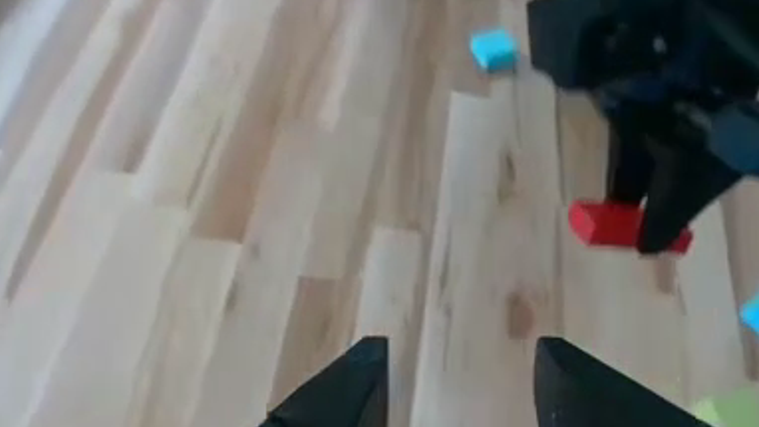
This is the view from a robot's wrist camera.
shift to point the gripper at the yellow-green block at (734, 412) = Right 0.181 meters; down 0.162 meters.
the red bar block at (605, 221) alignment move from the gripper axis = Right 0.085 meters; down 0.038 meters.
